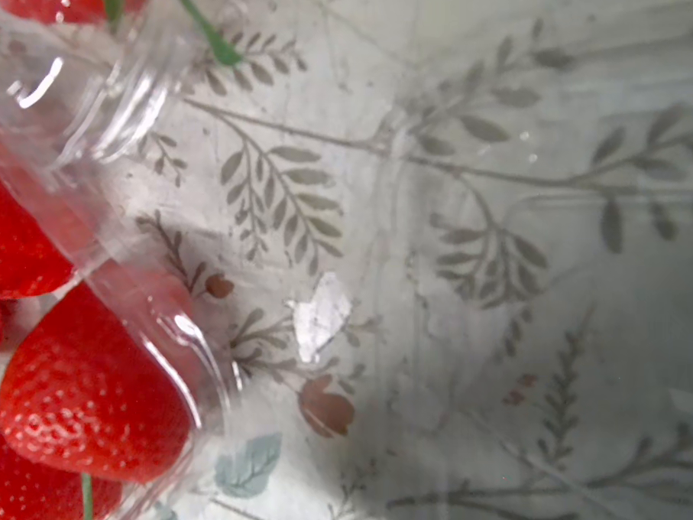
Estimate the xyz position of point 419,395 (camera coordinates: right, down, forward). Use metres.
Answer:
(0.012, 0.024, 0.102)

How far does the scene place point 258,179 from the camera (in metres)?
0.101

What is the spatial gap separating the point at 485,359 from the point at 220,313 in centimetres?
5.3

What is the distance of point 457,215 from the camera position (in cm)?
9.3

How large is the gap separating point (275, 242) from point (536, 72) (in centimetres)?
5.1

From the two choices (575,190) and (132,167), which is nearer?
(575,190)

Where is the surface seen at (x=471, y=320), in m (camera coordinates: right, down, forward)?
(0.020, 0.010, 0.097)

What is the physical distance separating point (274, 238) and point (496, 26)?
50 mm

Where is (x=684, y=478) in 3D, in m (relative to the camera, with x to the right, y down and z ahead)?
(0.051, 0.032, 0.093)

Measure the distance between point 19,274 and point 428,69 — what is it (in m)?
0.087

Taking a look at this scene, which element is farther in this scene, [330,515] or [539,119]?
[330,515]

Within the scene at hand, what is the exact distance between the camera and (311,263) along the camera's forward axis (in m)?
0.102

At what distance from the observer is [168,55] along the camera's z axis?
0.327ft

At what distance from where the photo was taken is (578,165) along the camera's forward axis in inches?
3.44

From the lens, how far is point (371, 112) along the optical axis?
0.306ft

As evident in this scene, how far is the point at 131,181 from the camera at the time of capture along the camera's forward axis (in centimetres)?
10.9

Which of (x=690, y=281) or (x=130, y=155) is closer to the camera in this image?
(x=690, y=281)

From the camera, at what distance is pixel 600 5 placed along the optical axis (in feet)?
0.270

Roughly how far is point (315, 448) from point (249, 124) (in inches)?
2.55

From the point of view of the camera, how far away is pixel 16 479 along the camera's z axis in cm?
10.2

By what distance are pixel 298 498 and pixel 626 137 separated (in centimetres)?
8.9
